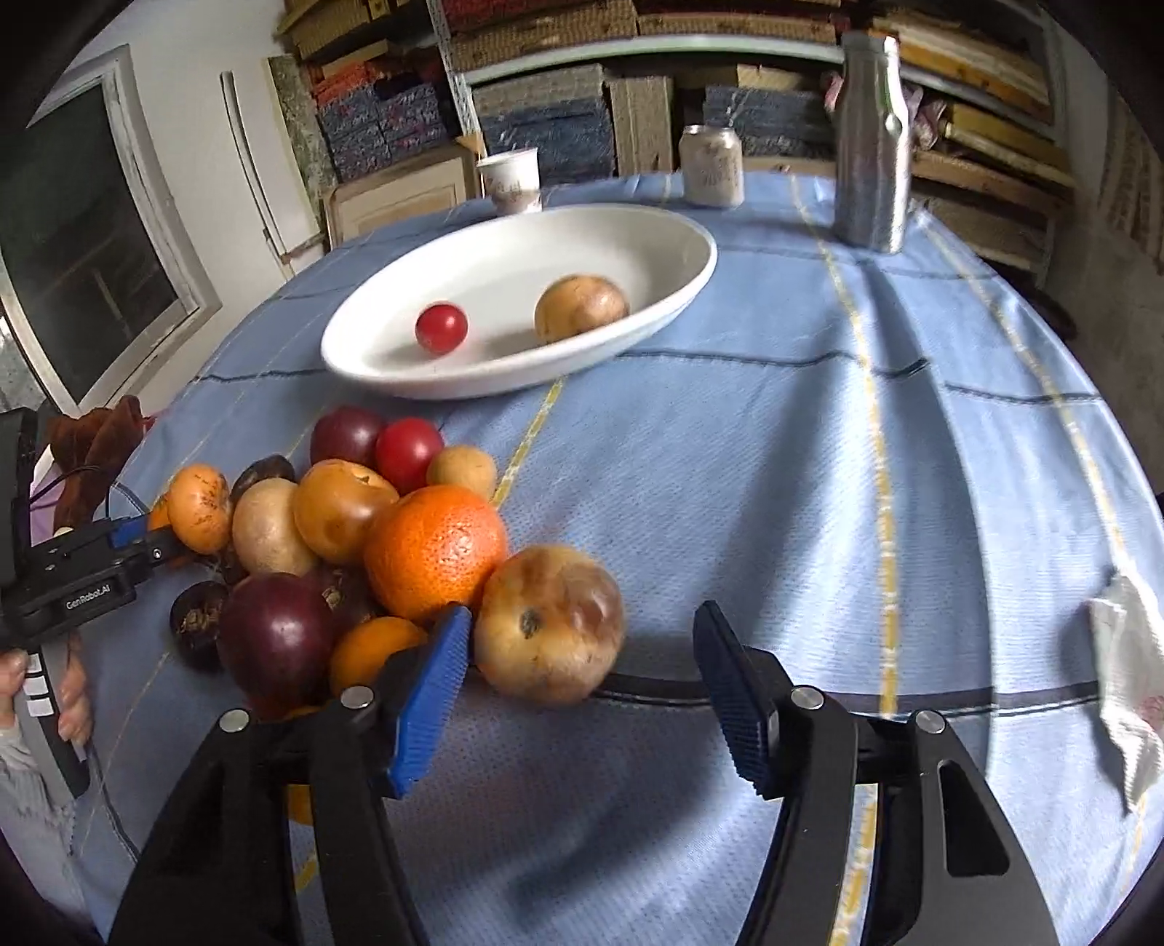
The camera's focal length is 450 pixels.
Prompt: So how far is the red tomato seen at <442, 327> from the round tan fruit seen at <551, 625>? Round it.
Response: 0.19 m.

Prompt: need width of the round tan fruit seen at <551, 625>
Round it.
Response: 0.04 m.

